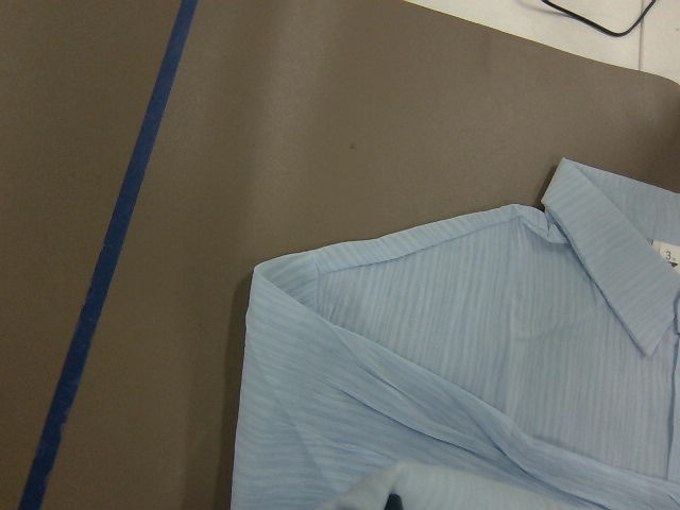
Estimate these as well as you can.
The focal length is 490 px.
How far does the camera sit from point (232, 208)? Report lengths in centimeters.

29.0 centimeters

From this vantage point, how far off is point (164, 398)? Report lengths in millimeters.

261 millimeters

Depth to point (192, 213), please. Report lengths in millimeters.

285 millimeters

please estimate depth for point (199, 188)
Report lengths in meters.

0.288 meters

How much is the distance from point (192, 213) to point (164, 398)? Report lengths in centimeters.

10.3 centimeters

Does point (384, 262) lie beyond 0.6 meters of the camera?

No

